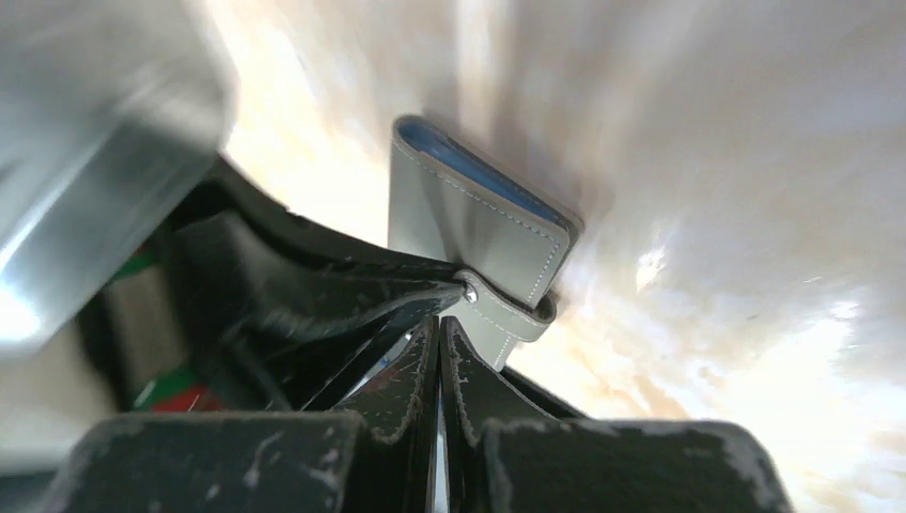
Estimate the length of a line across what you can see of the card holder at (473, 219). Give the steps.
Physical size ≈ 7.8 cm
Opposite edges: (390, 196), (552, 302)
Size in the image = √((552 - 390)² + (302 - 196)²) = 194 px
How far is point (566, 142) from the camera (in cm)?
13.6
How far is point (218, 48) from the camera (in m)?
0.240
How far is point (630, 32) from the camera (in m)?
0.106
